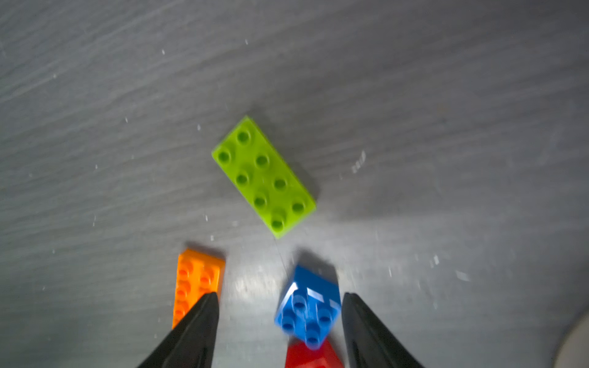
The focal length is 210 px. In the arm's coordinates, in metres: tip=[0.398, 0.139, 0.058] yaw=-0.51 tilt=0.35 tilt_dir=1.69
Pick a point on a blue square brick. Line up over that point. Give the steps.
Blue square brick: pixel (307, 311)
Spot straight below the gripper: (302, 253)
Offset right in the picture ~ 0.006 m
Offset up in the picture ~ -0.024 m
Picture right, in the arm's axes = (cos(yaw), sin(yaw)) = (cos(-0.51), sin(-0.51)) = (0.873, -0.488)
Picture up, in the arm's axes = (-sin(yaw), cos(yaw)) = (0.488, 0.873)
Move = offset right * picture right + offset up * picture up = 0.006 * (0.873, -0.488) + (-0.024) * (0.488, 0.873) = (-0.006, -0.024) m
New position = tip + move = (0.398, 0.139) + (-0.006, -0.024) = (0.392, 0.115) m
Length of the move = sqrt((-0.006)**2 + (-0.024)**2) = 0.025 m
Lined up before the move (within 0.02 m)? 0.025 >= 0.02, so no
